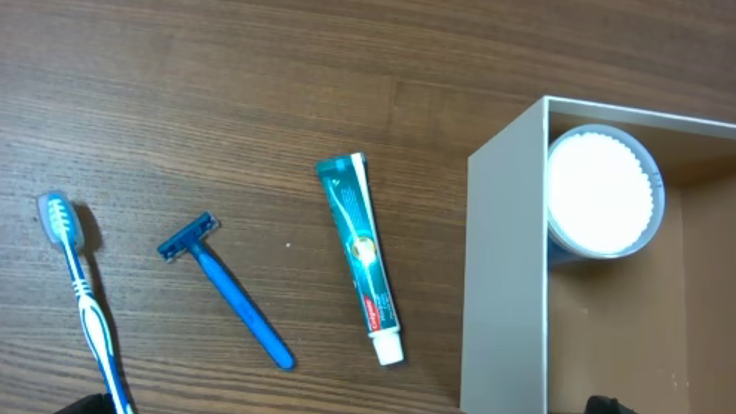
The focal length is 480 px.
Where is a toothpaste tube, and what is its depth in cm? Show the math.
Pixel: (342, 172)
Edge pixels: (338, 156), (382, 364)
Apparent size = sqrt((382 - 338)^2 + (364 - 156)^2) = 213 px
Real size: about 14.3 cm
Depth = focal length * real size / apparent size = 480 * 14.3 / 213 = 32.2 cm
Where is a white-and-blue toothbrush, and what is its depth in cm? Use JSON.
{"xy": [58, 217], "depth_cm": 28.5}
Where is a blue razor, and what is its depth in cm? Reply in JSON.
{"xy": [183, 242], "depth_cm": 30.7}
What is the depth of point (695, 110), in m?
0.401
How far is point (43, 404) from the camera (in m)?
0.290
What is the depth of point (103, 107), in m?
0.323
